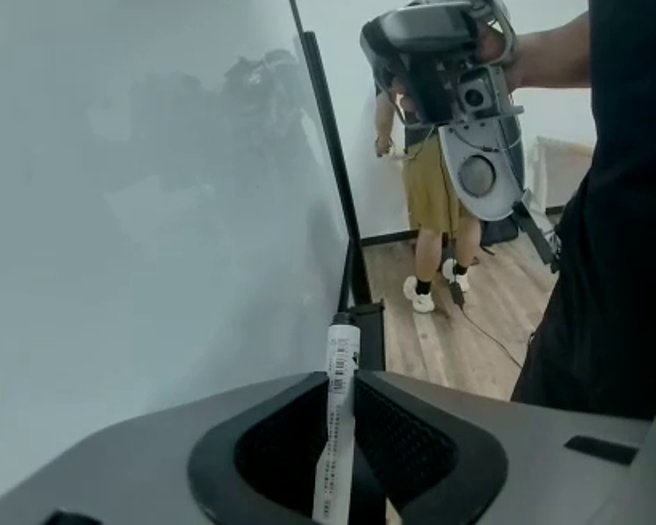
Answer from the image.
shallower of the whiteboard marker seen at x=335, y=437 and pixel x=408, y=274 ... the whiteboard marker seen at x=335, y=437
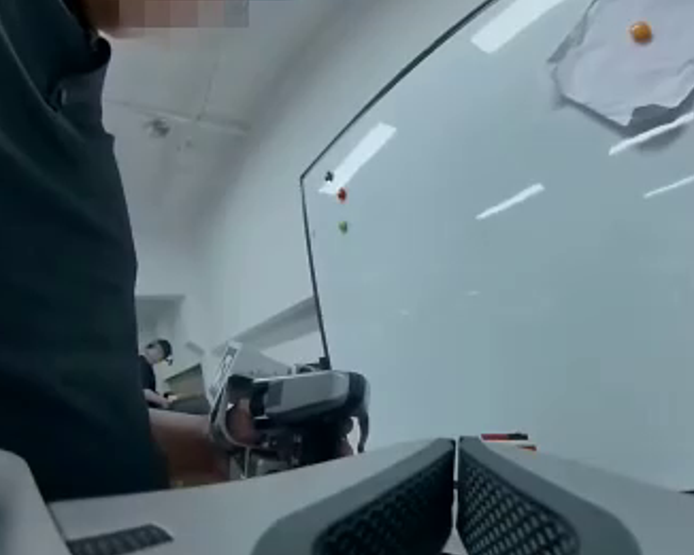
shallower of pixel x=573, y=277 and the whiteboard seen at x=635, y=277 ... the whiteboard seen at x=635, y=277
